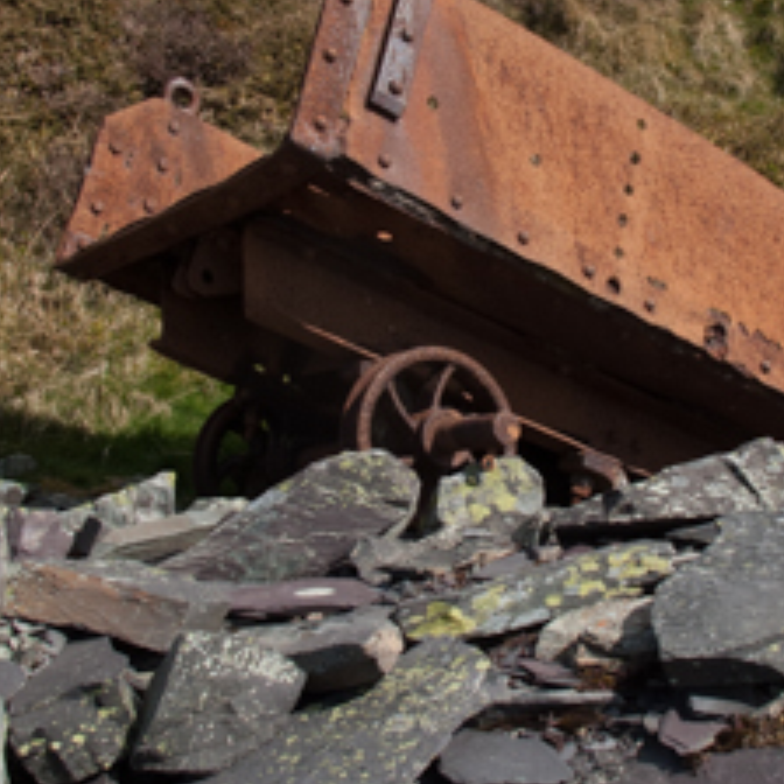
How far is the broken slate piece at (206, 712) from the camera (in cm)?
285.9
